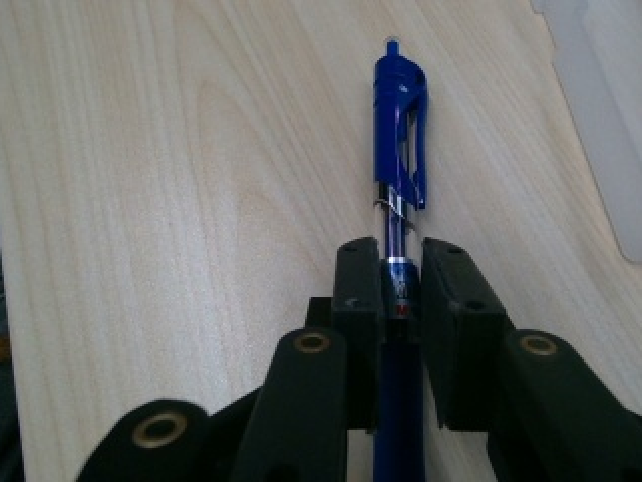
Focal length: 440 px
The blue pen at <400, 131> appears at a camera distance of 0.107 metres.
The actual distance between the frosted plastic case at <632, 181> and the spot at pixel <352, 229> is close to 0.084 metres.
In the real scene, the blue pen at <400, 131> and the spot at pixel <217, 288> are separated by 0.063 metres, point to point.
